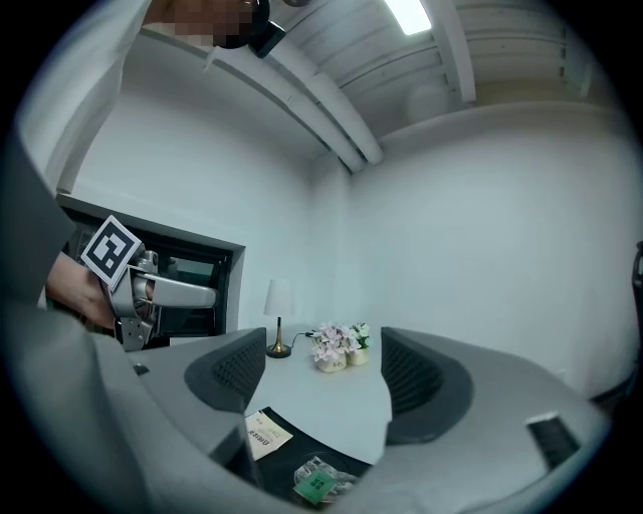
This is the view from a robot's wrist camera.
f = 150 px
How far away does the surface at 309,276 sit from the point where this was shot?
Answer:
1.33 meters.
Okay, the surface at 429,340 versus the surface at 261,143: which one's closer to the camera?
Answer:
The surface at 429,340.
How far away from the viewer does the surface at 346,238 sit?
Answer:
1.29 meters.
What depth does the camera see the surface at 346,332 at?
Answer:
0.55 meters.
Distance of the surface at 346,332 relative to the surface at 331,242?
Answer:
0.82 meters.
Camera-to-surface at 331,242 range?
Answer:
1.26 meters.
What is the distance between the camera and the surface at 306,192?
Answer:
1.52 meters.
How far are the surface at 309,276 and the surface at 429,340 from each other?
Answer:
1.29 meters.
